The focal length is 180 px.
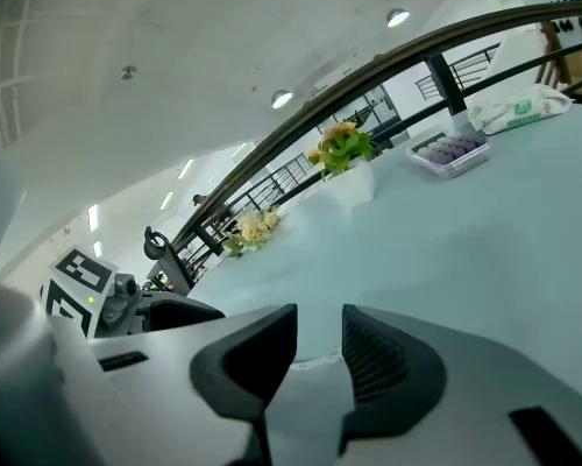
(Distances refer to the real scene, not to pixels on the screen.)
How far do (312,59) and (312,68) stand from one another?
0.342 metres

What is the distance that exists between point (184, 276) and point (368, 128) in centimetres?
667.2

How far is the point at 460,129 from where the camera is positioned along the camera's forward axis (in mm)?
225

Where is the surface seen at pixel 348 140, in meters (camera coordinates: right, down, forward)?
(0.086, -0.143, 0.239)

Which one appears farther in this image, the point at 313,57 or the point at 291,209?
the point at 313,57

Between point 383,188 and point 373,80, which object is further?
point 373,80

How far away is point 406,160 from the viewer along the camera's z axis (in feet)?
0.961

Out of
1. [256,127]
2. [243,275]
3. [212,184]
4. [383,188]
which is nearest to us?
[383,188]

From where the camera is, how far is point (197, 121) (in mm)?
2856

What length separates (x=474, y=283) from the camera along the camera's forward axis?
8.0cm

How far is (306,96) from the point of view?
14.864 feet

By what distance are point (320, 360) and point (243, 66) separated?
4399 millimetres

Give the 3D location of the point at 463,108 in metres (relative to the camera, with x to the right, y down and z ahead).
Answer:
(0.561, -0.415, 0.333)

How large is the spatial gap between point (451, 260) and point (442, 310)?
4.4cm

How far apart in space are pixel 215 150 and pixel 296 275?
4.216 meters

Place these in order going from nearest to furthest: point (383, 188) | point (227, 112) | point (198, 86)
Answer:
point (383, 188) → point (198, 86) → point (227, 112)

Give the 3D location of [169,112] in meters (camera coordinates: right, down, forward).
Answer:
(-2.068, -1.903, 2.292)

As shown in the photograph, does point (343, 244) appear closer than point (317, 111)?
Yes

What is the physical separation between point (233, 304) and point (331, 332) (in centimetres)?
22.8

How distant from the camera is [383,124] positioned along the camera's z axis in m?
4.878

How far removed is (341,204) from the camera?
0.342 metres

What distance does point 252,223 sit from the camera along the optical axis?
0.492 metres

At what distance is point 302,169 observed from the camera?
587.8cm
